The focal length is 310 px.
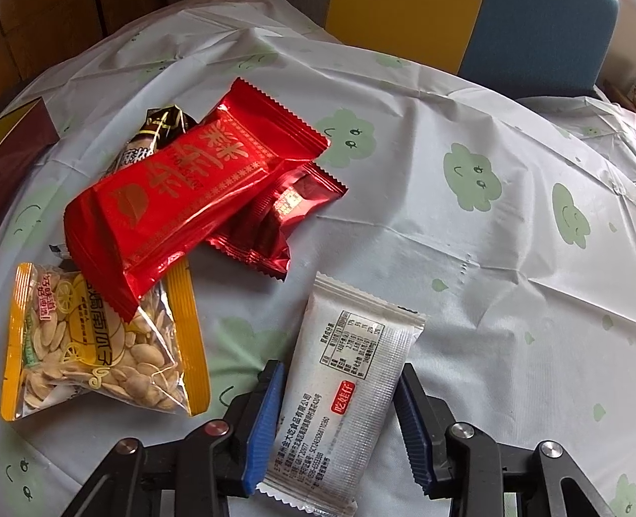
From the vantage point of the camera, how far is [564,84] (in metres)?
0.528

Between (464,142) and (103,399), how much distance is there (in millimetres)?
278

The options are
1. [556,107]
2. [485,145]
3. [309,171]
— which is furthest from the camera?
[556,107]

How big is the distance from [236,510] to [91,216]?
128mm

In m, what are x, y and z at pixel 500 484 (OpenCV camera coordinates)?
(0.041, 0.051, 0.047)

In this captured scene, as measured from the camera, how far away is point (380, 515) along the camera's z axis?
0.287ft

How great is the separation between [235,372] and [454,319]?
0.102 metres

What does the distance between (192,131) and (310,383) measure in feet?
0.384

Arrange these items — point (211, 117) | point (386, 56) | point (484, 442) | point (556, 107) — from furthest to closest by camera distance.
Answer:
1. point (556, 107)
2. point (386, 56)
3. point (211, 117)
4. point (484, 442)

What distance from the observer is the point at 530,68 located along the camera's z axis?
550mm

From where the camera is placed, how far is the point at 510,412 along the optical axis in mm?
111

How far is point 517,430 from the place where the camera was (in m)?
0.106

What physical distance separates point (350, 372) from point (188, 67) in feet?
1.029

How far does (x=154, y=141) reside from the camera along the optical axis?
0.133m

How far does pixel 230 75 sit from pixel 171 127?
0.130 meters

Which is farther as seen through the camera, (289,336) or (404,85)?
(404,85)

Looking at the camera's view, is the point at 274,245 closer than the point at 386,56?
Yes

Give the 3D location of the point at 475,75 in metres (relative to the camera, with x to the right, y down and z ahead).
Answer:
(0.401, -0.496, 0.638)

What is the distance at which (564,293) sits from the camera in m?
0.148

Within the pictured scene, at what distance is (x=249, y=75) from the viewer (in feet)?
0.755

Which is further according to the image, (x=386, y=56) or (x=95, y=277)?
(x=386, y=56)

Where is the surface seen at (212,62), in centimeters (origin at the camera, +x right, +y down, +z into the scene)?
(-10.9, -20.2, 25.8)

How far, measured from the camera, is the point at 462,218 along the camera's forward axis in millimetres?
170
